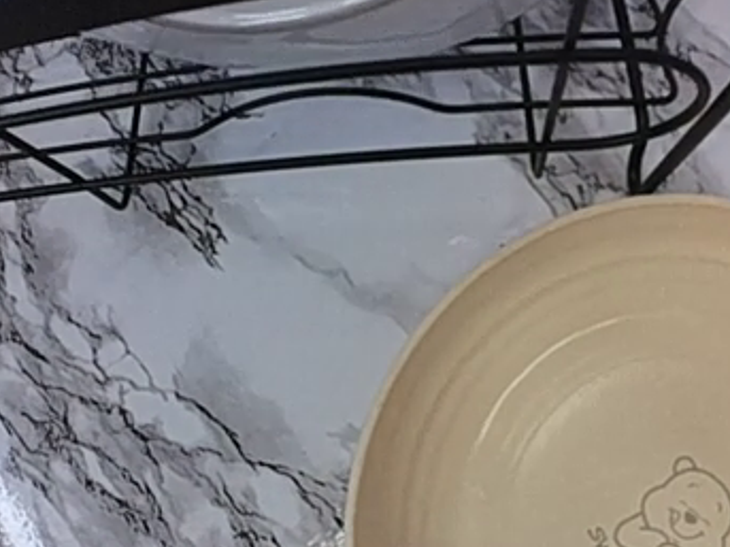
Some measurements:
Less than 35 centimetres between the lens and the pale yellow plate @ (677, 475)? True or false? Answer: True.
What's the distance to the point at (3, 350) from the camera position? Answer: 25.5 centimetres.
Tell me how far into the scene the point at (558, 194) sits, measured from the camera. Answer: 24.2 centimetres.
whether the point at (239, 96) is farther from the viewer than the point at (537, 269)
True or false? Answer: True.
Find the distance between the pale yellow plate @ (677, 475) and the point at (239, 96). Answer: 20.3 centimetres.
